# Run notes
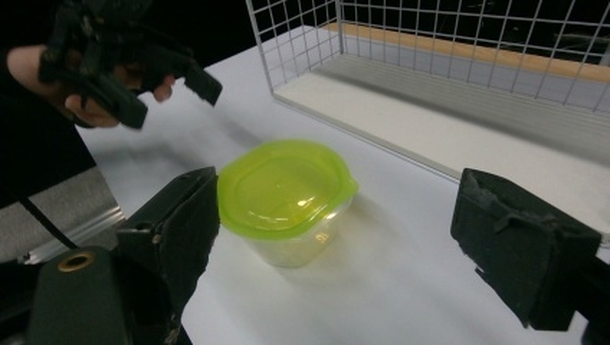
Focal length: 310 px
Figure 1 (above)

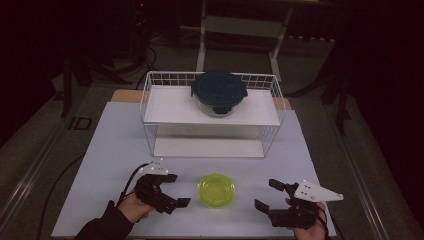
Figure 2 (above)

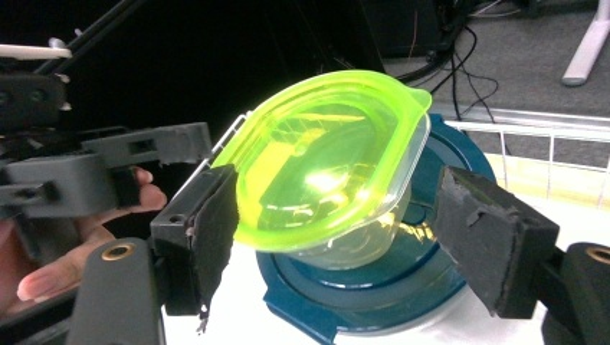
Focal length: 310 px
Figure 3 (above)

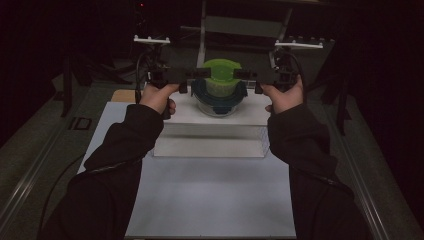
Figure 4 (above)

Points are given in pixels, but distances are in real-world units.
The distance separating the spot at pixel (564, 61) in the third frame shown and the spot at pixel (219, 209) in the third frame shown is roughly 160 cm.
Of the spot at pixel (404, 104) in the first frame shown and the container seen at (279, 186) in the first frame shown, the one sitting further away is the spot at pixel (404, 104) in the first frame shown.
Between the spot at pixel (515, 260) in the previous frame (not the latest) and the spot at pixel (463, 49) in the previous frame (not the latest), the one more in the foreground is the spot at pixel (515, 260) in the previous frame (not the latest).
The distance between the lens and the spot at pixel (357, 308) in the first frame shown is 22 cm.
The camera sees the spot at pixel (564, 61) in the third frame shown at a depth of 122 cm.
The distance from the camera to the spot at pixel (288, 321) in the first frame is 22 cm.
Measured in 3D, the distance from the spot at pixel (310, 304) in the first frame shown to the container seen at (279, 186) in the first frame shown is 9 cm.
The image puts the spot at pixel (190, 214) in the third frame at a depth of 7 cm.
